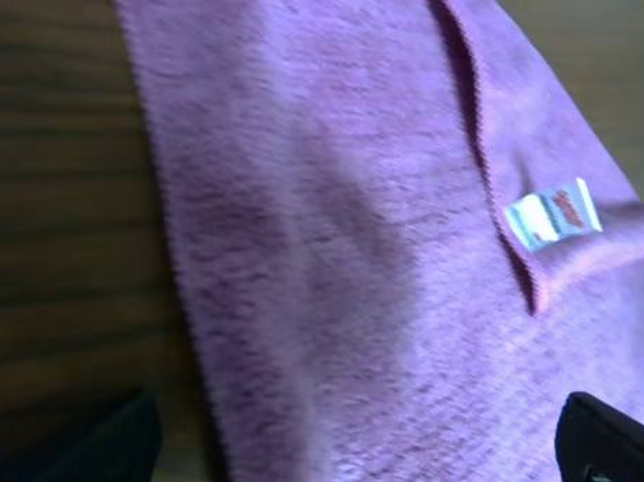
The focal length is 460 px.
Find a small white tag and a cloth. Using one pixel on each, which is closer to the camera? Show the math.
Small white tag: pixel (552, 215), depth ≈ 18.6 cm
Cloth: pixel (359, 119), depth ≈ 14.6 cm
Depths: 14.6 < 18.6
Answer: cloth
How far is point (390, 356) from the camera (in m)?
0.140
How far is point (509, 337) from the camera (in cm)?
17.8
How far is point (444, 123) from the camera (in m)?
0.173
